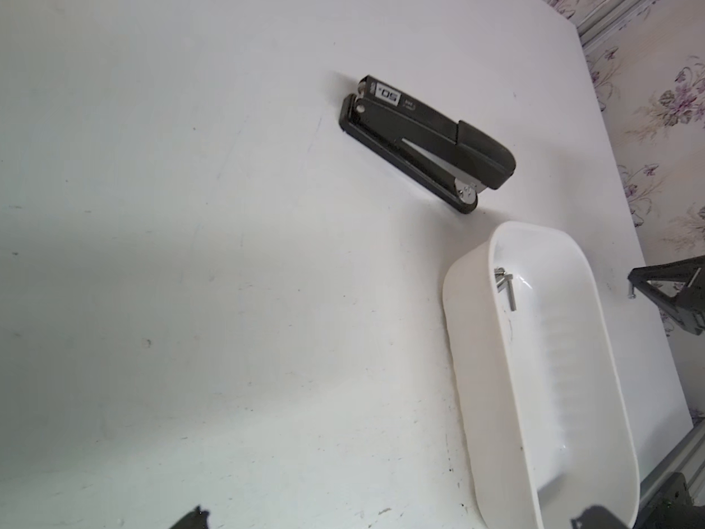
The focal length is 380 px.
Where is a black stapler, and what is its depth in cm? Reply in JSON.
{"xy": [427, 143], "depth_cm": 31.3}
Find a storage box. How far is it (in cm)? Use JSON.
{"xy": [455, 341], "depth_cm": 30.9}
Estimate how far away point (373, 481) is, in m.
0.251
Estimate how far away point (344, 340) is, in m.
0.260
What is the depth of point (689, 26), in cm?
64.2
